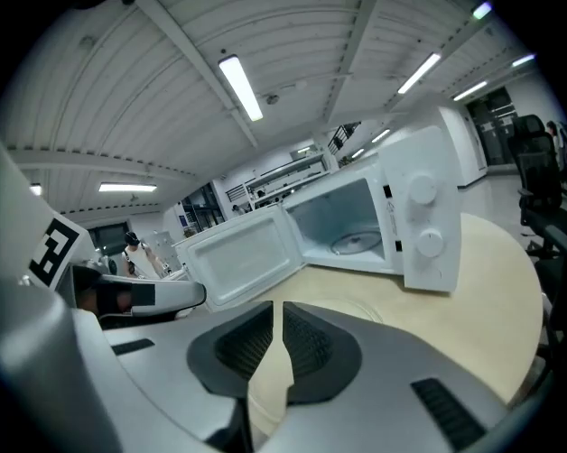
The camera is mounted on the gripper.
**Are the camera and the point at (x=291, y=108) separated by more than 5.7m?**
no

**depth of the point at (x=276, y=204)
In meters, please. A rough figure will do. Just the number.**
0.47

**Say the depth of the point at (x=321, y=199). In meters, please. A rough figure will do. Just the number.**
0.59

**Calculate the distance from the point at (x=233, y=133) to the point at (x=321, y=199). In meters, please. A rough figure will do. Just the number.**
2.91

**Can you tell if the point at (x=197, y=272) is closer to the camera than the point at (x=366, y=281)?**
no

